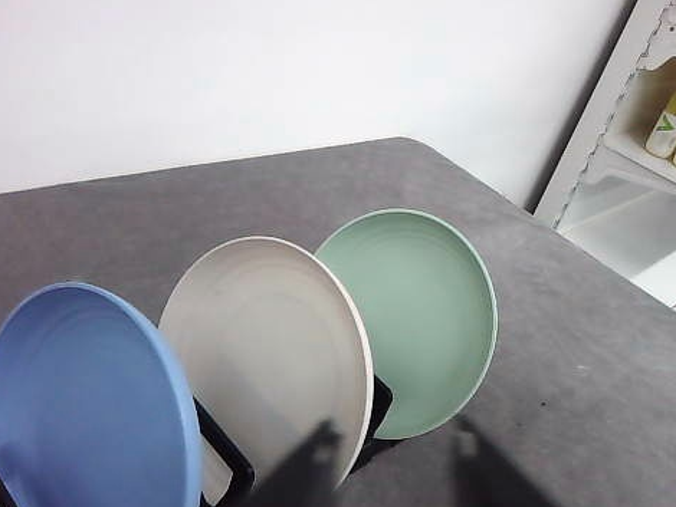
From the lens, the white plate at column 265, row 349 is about 19.6 in away.
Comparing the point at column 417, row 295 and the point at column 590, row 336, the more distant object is the point at column 590, row 336.
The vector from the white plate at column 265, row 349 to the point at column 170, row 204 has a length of 15.2 in.
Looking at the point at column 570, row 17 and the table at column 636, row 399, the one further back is the point at column 570, row 17.
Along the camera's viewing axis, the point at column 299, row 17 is 35.4 in out.
